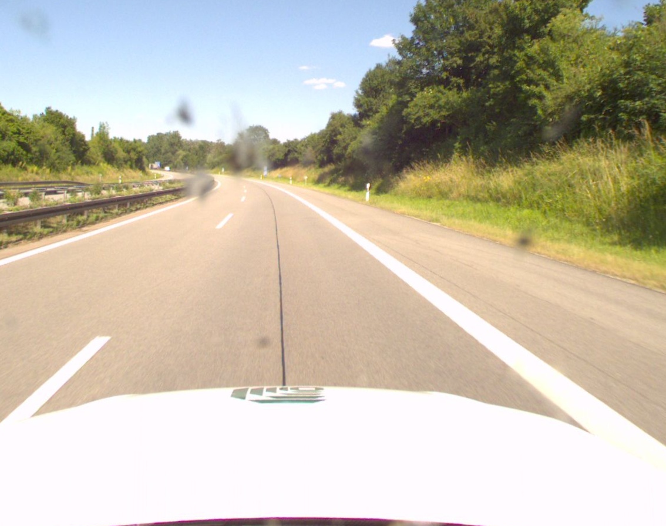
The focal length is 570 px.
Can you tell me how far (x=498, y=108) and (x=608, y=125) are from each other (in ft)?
29.5

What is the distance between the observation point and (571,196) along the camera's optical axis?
18.4 m

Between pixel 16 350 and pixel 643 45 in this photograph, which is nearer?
pixel 16 350

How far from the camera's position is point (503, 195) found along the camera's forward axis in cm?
2328

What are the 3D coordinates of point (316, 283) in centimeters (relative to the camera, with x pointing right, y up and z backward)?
(-28, -25, -807)

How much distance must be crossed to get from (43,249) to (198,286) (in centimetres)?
619

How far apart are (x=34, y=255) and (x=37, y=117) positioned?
65.1m

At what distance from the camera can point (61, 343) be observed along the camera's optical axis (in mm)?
5231

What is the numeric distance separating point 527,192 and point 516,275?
1395 cm

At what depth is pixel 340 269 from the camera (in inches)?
363

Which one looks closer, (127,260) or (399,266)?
(399,266)

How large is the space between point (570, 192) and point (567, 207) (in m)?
0.87

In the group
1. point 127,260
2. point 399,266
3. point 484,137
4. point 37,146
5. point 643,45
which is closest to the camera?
point 399,266

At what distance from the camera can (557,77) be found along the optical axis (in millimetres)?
23699

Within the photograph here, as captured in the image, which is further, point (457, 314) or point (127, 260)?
point (127, 260)

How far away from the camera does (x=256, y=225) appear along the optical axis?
1707 centimetres

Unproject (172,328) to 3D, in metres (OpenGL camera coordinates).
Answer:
(-1.67, -0.65, -5.85)

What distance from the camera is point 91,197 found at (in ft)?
64.0

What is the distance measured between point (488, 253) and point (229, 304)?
19.2ft

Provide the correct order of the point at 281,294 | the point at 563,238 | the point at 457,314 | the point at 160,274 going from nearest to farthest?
the point at 457,314 < the point at 281,294 < the point at 160,274 < the point at 563,238

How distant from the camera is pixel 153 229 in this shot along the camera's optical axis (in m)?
16.2

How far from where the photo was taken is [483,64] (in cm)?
3578

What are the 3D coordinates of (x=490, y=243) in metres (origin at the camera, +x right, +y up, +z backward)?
(3.13, 0.45, -12.19)
